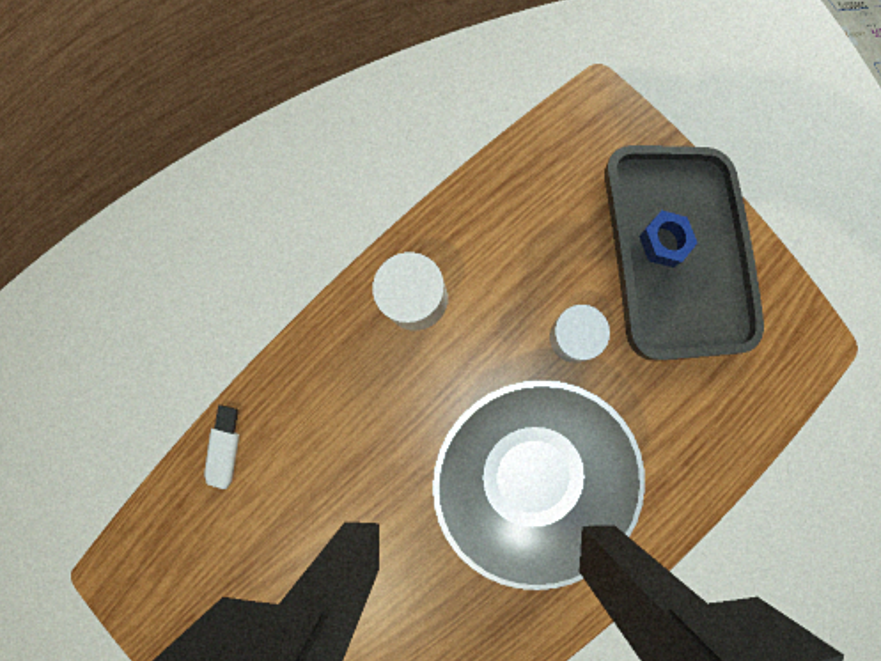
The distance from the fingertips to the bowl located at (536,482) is 178 mm.
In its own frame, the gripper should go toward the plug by 166 mm left and 8 mm up.
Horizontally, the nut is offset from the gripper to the right.
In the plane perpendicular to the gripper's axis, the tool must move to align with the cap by 66 mm right and 83 mm up.
